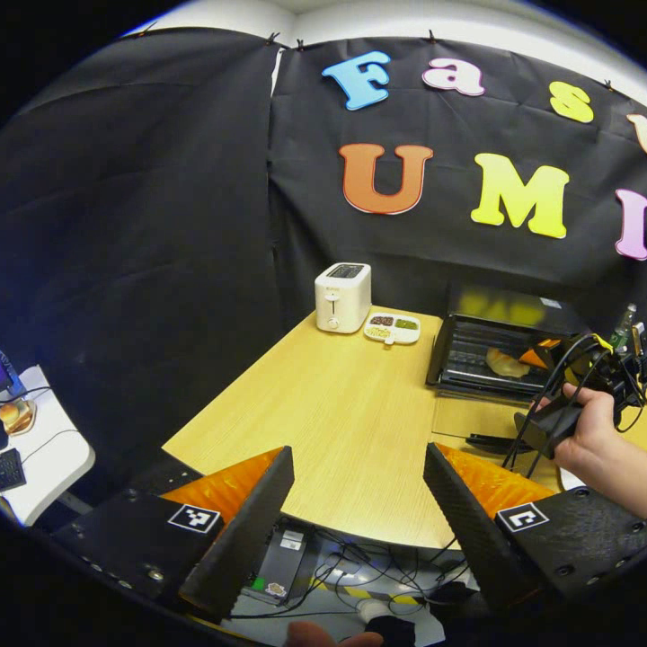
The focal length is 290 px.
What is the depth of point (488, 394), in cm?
50.8
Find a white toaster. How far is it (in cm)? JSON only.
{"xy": [342, 296], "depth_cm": 66.6}
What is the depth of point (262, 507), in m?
0.089
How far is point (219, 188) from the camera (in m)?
0.623
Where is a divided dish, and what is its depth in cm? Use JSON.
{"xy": [393, 328], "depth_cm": 73.6}
